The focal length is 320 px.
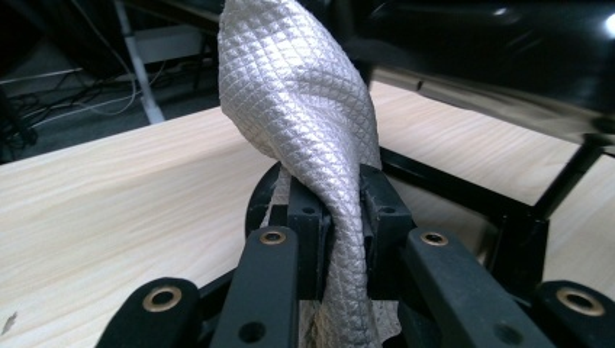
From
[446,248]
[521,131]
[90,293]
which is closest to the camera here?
[446,248]

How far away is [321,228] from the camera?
0.08 meters

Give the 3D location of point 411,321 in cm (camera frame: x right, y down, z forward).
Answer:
(2.4, 3.3, 7.0)

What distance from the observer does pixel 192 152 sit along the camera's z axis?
0.39 meters

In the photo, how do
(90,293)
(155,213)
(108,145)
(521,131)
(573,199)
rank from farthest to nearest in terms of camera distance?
(521,131) → (108,145) → (573,199) → (155,213) → (90,293)

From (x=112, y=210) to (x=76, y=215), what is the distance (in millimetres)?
33

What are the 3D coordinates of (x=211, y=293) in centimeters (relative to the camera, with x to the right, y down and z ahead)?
(-2.0, 2.5, 6.5)

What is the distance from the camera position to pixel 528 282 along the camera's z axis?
0.848ft

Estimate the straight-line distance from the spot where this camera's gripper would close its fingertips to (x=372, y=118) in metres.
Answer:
0.03

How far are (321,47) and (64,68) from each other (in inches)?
84.81

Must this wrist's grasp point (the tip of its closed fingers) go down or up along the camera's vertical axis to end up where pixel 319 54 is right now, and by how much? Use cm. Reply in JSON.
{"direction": "up", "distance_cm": 4.2}

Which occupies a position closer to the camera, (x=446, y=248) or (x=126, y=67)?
(x=446, y=248)

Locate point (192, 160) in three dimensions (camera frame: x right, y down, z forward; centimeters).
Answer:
(-13.7, -1.6, 37.7)

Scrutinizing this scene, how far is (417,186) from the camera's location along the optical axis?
0.36 m

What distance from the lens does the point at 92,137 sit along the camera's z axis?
4.718ft

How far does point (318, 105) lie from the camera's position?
0.10 meters

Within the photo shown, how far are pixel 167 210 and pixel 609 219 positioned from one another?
46.2 centimetres

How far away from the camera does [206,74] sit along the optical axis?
76.42 inches

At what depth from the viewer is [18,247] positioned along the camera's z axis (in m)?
0.28

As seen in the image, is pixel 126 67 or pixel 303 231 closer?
pixel 303 231

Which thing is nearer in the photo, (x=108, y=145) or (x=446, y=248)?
(x=446, y=248)

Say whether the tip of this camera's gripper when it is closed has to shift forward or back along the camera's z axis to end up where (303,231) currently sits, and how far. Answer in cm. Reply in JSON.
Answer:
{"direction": "back", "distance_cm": 3.4}

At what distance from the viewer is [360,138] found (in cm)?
11.6

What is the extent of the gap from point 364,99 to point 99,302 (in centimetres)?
25.8

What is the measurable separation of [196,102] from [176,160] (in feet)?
4.69

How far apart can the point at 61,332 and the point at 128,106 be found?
1664mm

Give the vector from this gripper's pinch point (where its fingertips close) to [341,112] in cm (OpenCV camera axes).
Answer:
(0.1, -2.7, -0.8)
